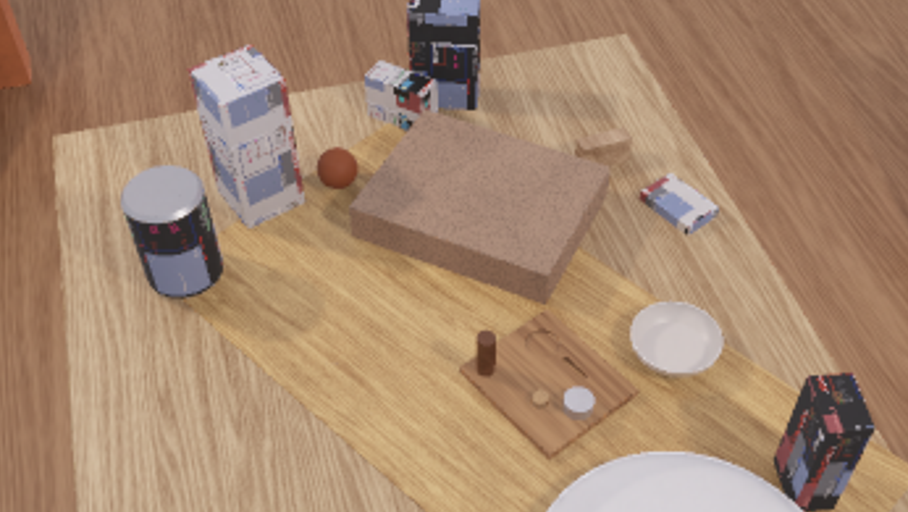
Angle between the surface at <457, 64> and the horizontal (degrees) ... 90
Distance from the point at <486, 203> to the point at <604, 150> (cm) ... 16.2
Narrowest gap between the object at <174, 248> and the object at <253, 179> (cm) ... 4.2
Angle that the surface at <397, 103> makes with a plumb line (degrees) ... 1
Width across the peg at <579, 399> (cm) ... 2.7
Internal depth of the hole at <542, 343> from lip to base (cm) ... 0.3
